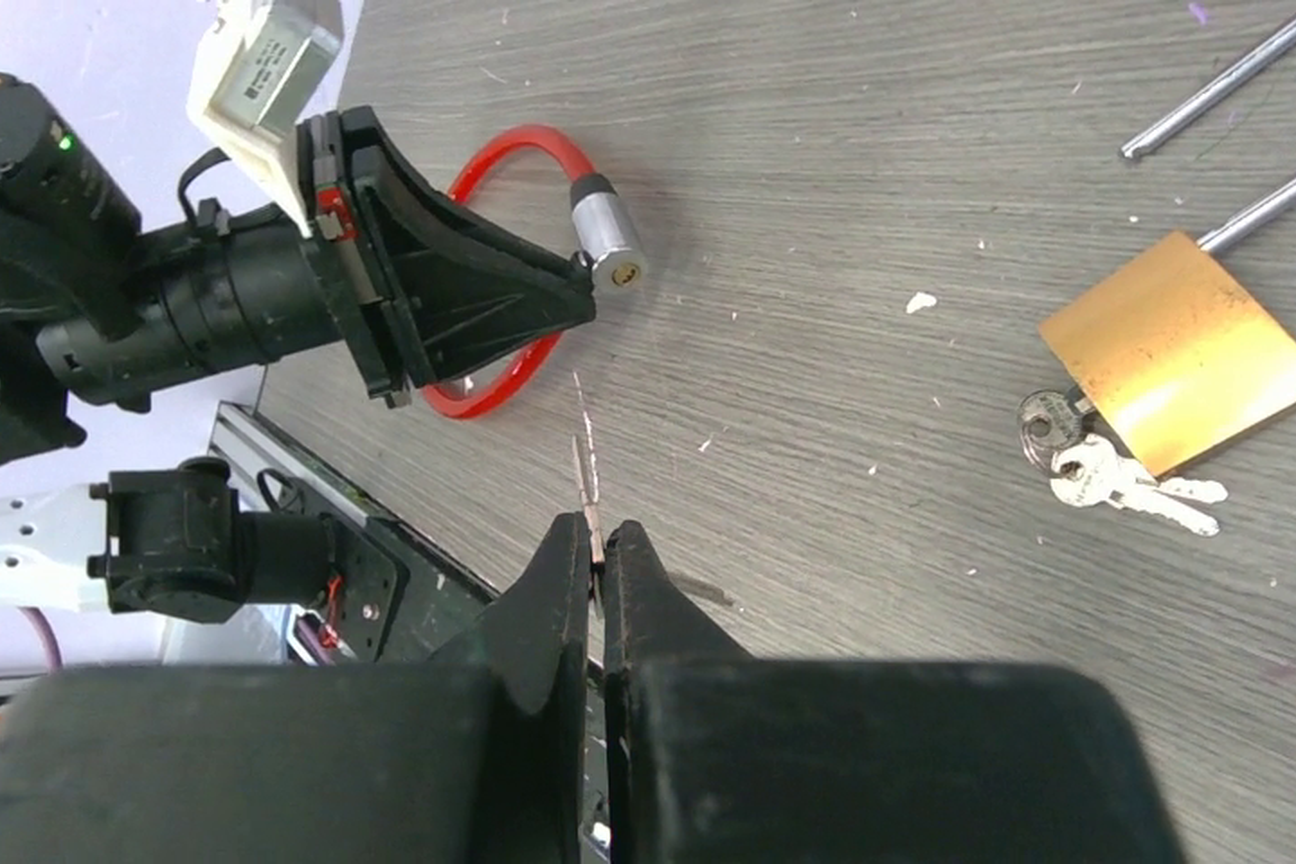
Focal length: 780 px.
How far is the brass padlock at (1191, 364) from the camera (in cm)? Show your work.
True size ≈ 5.6 cm
Edge pixels: (1119, 268), (1242, 432)
Size in the image = √((1242 − 1119)² + (432 − 268)²) = 205 px
Depth = focal length × true size / size in the image = 780 × 5.6 / 205 = 21.3 cm
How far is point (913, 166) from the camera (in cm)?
28.8
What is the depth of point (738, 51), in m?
0.357
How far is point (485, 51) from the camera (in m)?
0.513
